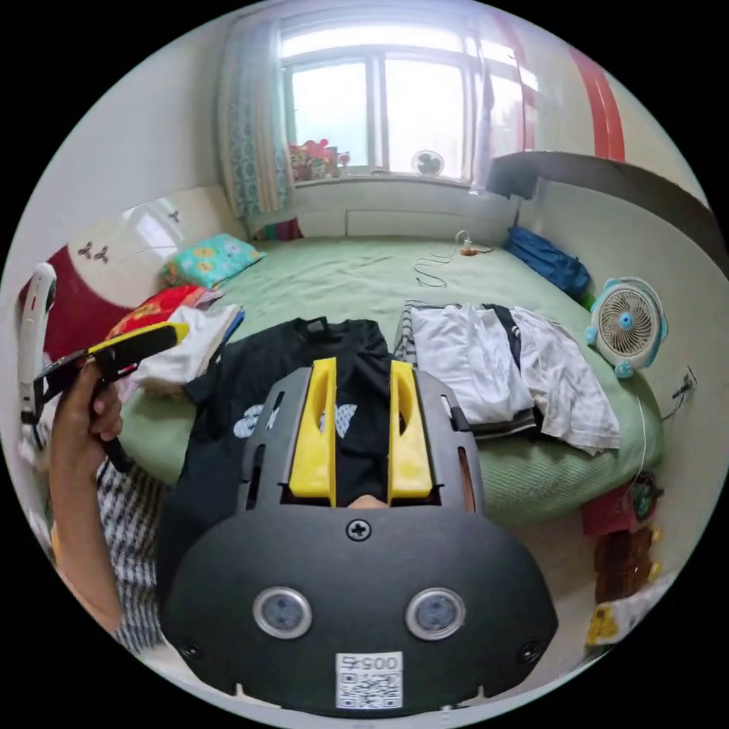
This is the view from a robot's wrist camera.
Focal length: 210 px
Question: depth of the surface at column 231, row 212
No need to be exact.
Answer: 112 cm.

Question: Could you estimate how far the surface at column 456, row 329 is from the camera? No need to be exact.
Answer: 42 cm.

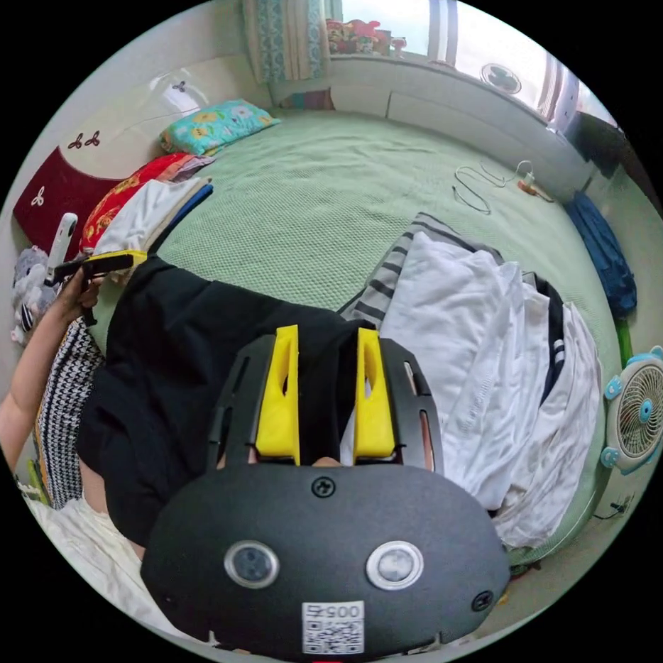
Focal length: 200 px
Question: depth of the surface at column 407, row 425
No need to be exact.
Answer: 7 cm.

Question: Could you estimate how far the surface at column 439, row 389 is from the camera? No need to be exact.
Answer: 17 cm.

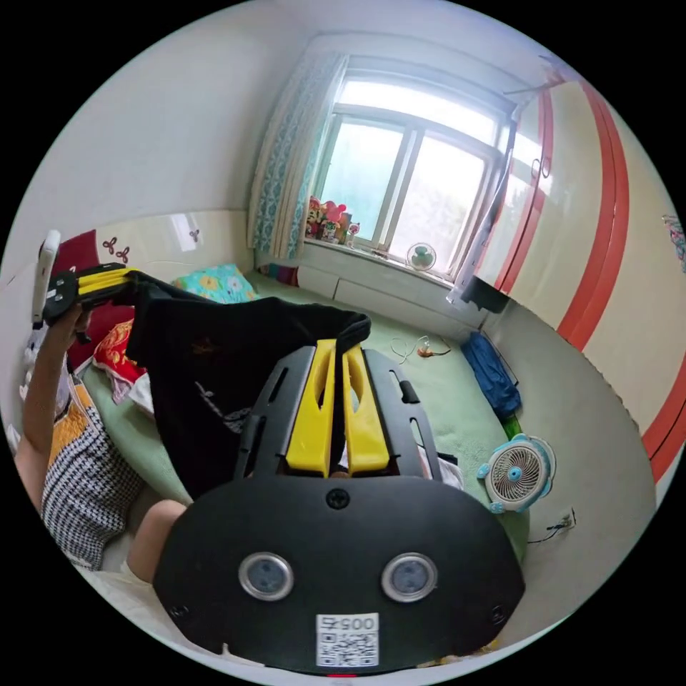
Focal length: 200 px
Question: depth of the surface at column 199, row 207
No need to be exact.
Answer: 88 cm.

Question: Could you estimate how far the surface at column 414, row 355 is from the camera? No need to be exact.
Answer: 123 cm.

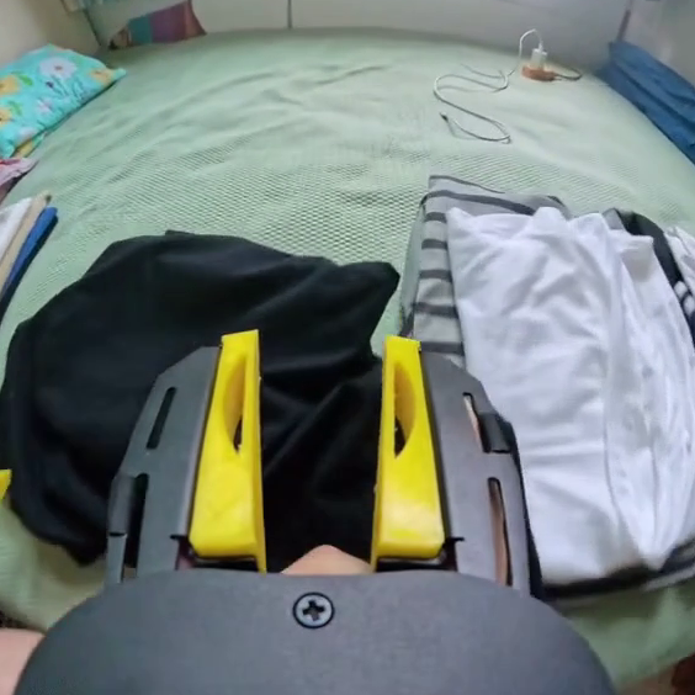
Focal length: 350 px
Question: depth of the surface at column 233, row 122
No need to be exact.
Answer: 48 cm.

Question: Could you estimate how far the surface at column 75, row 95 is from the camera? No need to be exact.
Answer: 58 cm.

